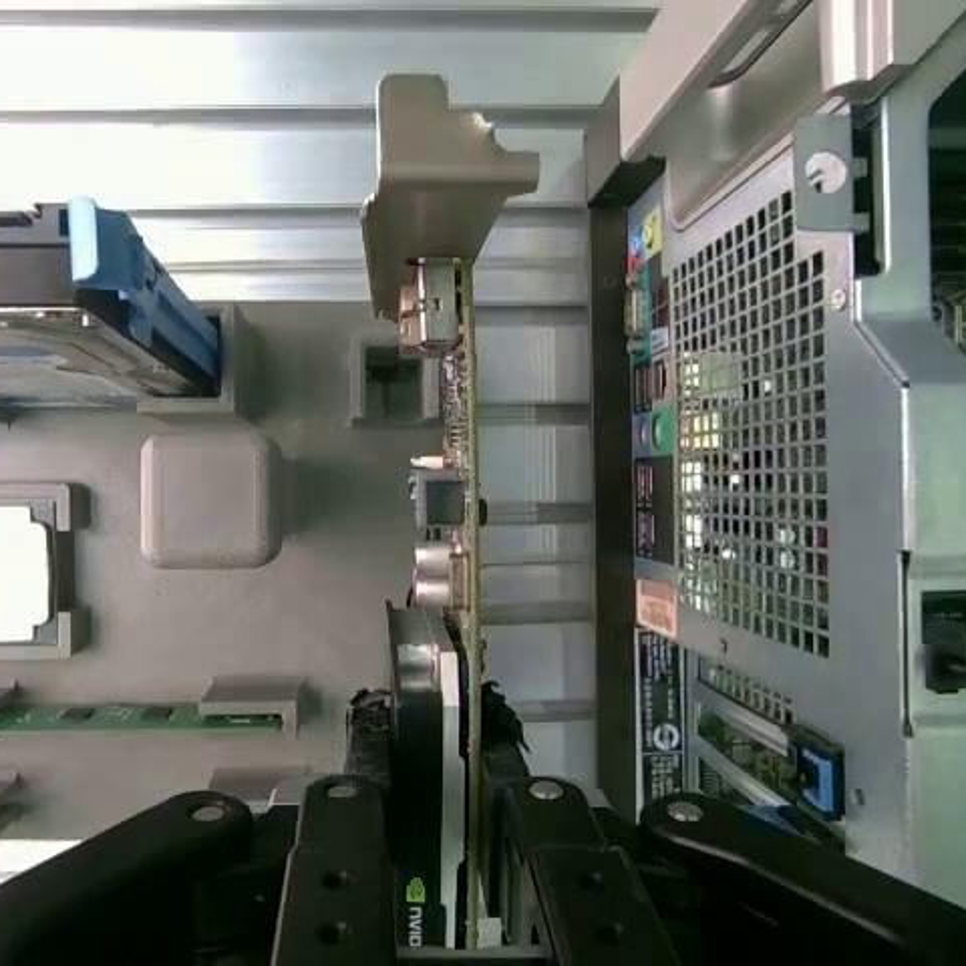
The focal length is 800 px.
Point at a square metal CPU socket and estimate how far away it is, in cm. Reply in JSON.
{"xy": [3, 588], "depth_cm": 28.9}
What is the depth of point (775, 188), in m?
0.197
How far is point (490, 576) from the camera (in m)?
0.319
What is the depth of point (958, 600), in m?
0.152
